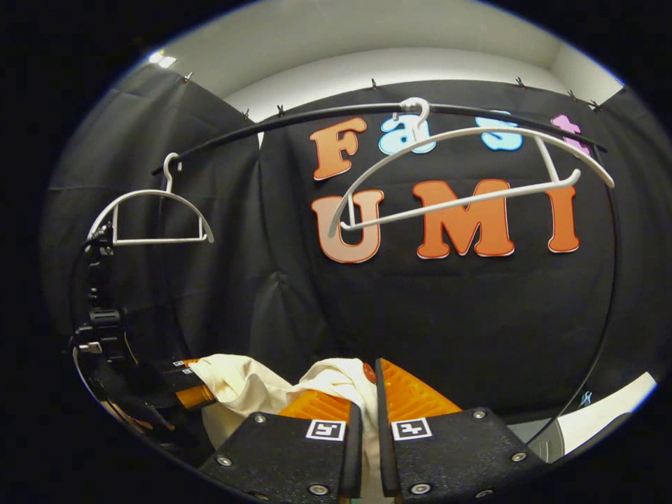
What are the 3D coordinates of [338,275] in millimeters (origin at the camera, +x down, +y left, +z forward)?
(112, -9, 939)

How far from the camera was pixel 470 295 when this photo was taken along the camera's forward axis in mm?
682

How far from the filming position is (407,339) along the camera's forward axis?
78.5cm

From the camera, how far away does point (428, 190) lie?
789mm

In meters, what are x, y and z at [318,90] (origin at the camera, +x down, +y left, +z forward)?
(-1.387, 0.190, 1.280)

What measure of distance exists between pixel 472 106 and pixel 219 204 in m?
1.290

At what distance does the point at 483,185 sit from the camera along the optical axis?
702mm

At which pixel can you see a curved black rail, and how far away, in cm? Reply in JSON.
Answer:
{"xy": [306, 115], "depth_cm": 29.4}

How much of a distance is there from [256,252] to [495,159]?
1138 millimetres

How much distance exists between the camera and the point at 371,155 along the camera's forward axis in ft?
2.955

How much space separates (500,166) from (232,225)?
1190 millimetres

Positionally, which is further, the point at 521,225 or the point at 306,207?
the point at 306,207

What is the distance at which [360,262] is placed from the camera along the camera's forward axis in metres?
0.900

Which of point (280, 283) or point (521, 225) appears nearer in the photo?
point (521, 225)

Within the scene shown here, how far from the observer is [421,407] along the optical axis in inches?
2.27

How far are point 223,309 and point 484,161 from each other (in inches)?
52.86

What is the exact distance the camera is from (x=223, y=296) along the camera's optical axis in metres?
0.918

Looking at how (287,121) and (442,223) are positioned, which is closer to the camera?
(287,121)
